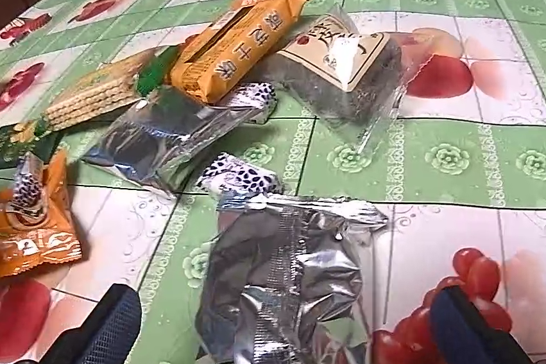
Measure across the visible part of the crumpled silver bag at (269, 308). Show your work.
Actual span: about 5.6 cm
Endpoints: (198, 307), (362, 311)
Span in the image = sqrt((362 - 198)^2 + (311 - 307)^2) = 164 px
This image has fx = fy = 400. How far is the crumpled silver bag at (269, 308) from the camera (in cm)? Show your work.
Distance from the camera = focal length * actual span / span in the image = 400 * 5.6 / 164 = 13.7 cm
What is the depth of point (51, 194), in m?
0.198
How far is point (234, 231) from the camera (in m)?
0.151
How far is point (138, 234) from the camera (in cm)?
18.7
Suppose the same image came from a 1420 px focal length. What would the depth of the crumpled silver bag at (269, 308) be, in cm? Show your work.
Distance from the camera = focal length * actual span / span in the image = 1420 * 5.6 / 164 = 48.5 cm
